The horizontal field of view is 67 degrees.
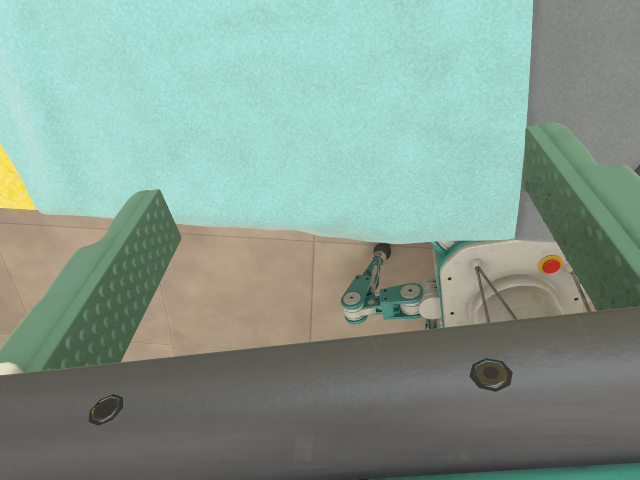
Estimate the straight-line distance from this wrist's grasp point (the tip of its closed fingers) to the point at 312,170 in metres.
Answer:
0.21

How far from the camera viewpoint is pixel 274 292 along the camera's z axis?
1432mm

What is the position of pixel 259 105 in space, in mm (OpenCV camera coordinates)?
(-42, -93, 335)

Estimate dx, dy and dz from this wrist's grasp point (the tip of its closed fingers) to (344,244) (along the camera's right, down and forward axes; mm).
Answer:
(61, 29, 1166)

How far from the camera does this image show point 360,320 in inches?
44.81

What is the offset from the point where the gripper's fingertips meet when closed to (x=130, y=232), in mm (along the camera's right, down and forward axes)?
(-58, 14, -17)

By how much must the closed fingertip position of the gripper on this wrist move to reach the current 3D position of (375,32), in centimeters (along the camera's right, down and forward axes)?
(2.9, -11.3, 15.3)

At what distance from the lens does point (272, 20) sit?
303 mm

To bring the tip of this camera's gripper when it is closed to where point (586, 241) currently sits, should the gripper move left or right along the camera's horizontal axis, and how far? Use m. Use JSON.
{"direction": "right", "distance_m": 0.051}

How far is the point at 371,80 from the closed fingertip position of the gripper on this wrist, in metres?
0.19

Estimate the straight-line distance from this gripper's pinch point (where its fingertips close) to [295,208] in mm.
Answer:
228

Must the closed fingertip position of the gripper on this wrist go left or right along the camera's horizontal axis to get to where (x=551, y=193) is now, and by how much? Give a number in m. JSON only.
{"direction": "right", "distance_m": 0.052}

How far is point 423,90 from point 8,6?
268mm

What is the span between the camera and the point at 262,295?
1.44m

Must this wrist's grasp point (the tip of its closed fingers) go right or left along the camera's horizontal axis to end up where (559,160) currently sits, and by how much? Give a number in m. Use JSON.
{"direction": "right", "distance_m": 0.053}

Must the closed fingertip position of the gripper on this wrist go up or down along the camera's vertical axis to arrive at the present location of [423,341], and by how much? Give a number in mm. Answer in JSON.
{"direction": "down", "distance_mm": 30}

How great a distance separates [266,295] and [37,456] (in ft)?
4.56

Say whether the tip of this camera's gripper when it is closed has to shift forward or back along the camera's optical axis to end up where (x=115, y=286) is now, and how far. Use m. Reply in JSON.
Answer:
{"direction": "back", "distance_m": 0.029}

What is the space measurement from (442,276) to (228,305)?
715 mm

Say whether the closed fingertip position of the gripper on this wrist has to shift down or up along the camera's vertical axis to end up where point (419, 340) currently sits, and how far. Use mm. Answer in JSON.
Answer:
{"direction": "down", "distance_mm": 30}
